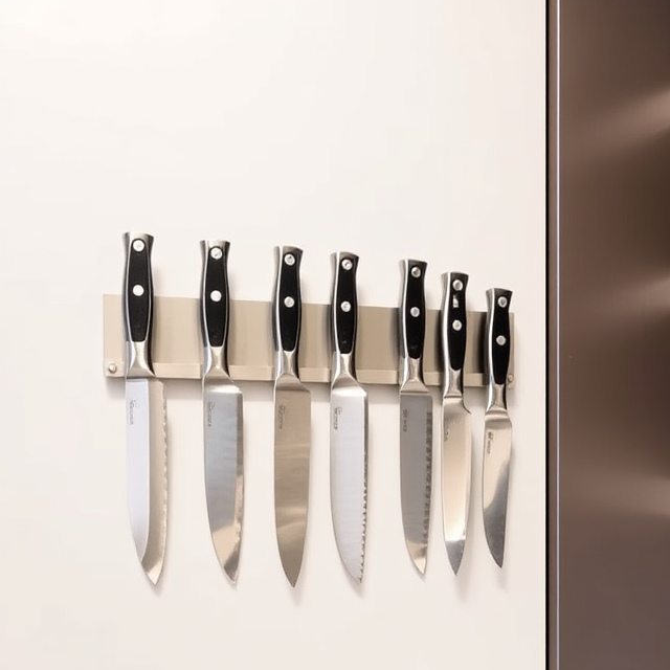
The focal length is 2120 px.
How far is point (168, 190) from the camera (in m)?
1.772
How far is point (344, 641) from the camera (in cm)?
184.6
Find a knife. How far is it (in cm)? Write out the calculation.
Position in the image: (142, 410)
Edges: (136, 236), (152, 581)
Size in pixels = sqrt((152 - 136)**2 + (581 - 236)**2) = 345 px
True size ~ 28.7 cm
Depth = focal length * true size / size in pixels = 2120 * 28.7 / 345 = 176.4 cm
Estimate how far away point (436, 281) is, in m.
1.871
